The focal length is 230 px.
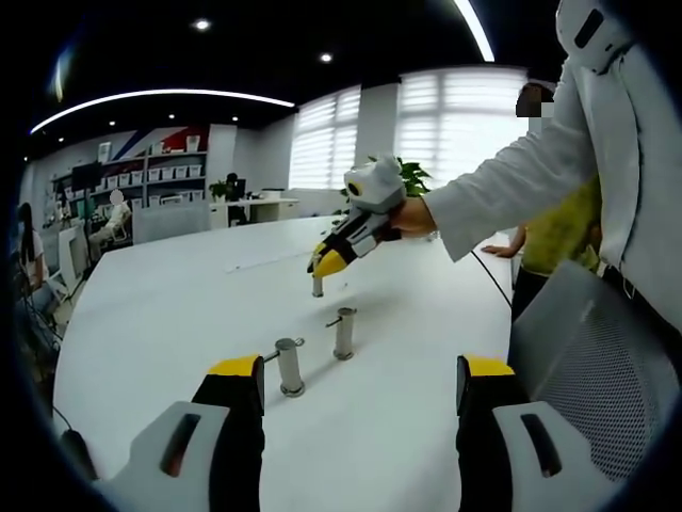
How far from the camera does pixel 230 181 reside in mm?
3019

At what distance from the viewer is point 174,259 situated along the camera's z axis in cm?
51.4

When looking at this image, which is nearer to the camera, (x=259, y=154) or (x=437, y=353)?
(x=437, y=353)

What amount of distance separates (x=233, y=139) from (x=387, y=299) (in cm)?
570.4

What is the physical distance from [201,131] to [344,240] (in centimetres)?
558.8

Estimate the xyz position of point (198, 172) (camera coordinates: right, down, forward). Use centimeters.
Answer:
(-346.3, -189.7, 371.1)

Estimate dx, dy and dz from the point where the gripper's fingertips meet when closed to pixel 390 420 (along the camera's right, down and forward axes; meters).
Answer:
(0.027, 0.095, 0.058)

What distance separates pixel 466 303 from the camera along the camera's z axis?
1.380ft

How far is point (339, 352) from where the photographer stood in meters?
0.260

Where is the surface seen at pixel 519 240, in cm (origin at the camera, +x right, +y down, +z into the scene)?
(70.5, -8.4, 79.9)

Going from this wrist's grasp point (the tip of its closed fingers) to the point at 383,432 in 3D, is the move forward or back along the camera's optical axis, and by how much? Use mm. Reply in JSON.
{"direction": "forward", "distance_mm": 45}

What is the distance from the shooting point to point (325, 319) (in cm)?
34.3

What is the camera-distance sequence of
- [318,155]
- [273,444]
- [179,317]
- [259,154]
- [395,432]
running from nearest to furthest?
[273,444]
[395,432]
[179,317]
[318,155]
[259,154]

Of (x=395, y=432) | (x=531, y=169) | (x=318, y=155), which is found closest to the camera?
(x=395, y=432)

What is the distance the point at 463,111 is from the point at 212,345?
2862mm

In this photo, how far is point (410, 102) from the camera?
233.3 centimetres

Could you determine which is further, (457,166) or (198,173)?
(198,173)

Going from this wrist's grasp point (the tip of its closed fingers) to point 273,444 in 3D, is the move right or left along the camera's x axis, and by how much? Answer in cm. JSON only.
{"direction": "left", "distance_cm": 7.6}

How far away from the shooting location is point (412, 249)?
2.732ft

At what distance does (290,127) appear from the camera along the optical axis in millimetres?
3889

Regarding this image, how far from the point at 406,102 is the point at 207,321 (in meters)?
3.110

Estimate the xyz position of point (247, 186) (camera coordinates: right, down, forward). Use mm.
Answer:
(-2718, -1809, 4856)

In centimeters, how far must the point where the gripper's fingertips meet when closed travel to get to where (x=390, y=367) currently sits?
15.6

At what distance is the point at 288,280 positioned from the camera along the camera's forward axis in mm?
478

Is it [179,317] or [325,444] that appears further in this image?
[179,317]

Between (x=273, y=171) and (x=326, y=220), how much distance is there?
3851 mm

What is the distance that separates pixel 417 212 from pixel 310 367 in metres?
0.256
